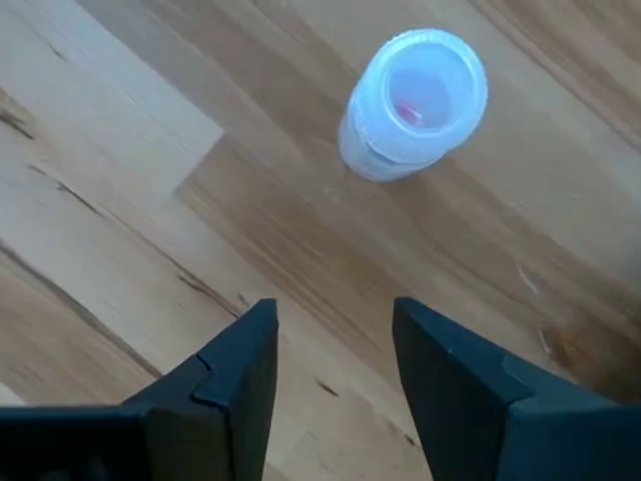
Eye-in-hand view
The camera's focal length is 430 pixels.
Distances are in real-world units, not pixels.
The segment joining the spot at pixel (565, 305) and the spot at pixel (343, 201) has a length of 4 in.
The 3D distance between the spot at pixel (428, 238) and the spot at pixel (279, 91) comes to 3 in.
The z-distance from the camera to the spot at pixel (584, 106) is 7 in.
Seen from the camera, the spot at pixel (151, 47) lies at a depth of 7 in.
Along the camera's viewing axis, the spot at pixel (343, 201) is 7 in out.
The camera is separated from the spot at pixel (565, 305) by 7 in.
